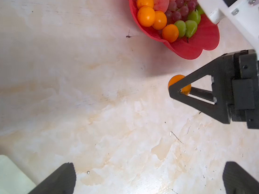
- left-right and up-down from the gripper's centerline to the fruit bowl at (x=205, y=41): right by 126 mm, then up by 12 mm
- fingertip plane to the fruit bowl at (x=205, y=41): 271 mm
